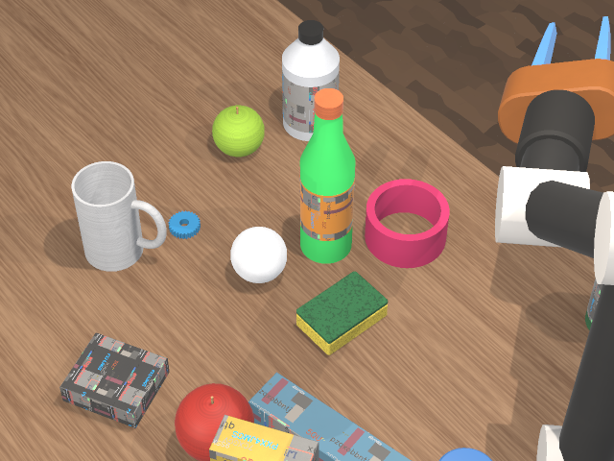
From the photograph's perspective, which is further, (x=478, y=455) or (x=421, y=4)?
(x=421, y=4)

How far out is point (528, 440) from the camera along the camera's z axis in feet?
4.297

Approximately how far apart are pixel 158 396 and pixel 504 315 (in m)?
0.391

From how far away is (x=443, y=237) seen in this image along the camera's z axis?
1.455 meters

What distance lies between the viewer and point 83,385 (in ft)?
4.333

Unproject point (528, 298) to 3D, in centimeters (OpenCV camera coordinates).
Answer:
(24.9, 7.6, 143.1)

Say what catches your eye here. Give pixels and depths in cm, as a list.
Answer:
- mug (112, 222): 139.4 cm
- gear (184, 230): 148.5 cm

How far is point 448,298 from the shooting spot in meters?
1.431

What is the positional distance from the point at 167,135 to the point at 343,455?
52.9 cm

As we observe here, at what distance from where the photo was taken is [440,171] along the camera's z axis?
156.0cm

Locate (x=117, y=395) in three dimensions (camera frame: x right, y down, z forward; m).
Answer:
(-0.195, 0.170, 1.313)

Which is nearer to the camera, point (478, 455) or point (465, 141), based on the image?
point (478, 455)

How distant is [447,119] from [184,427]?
1.637 metres

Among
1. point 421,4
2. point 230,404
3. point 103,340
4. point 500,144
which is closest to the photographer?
point 230,404

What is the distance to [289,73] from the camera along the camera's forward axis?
1523mm

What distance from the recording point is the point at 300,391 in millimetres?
1304

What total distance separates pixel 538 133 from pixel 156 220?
0.464m

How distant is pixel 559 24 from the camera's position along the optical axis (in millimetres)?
2979
